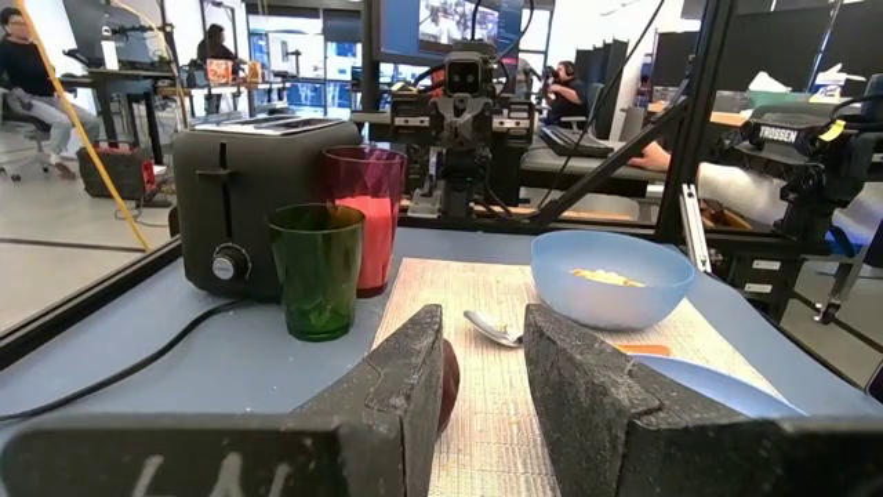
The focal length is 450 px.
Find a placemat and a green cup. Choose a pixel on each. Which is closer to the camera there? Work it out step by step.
Placemat: pixel (491, 460), depth ≈ 29.6 cm
Green cup: pixel (320, 271), depth ≈ 38.4 cm
Depths: 29.6 < 38.4
Answer: placemat
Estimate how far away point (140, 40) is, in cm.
347.6
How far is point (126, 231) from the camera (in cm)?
288.4
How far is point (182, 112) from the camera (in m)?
3.526
